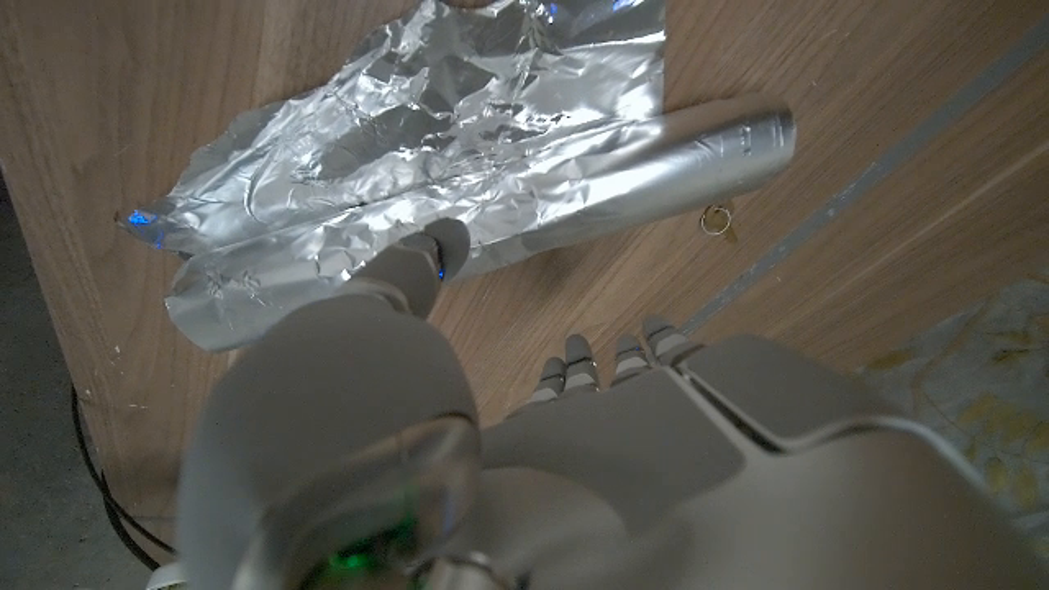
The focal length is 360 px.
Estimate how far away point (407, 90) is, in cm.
18.3
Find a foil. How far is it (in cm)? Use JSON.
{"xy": [443, 148], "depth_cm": 21.0}
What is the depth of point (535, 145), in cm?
21.0
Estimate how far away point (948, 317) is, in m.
0.376
